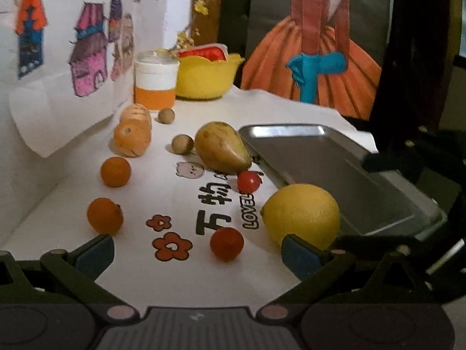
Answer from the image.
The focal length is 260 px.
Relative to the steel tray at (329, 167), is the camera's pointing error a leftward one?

Yes.

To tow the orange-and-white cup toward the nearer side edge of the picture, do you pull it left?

Yes.

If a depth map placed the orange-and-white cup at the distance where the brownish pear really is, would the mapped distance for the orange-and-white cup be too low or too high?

Too low.

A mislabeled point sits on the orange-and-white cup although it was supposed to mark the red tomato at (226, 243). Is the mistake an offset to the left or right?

Left.

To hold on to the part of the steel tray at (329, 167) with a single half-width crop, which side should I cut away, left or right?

Left.

